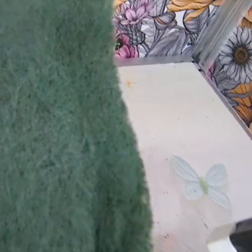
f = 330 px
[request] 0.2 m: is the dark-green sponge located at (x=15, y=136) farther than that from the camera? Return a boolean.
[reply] False
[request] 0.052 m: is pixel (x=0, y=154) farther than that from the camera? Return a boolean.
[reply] True
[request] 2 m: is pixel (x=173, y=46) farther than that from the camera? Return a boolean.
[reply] False
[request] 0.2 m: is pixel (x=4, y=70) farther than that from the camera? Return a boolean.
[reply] False
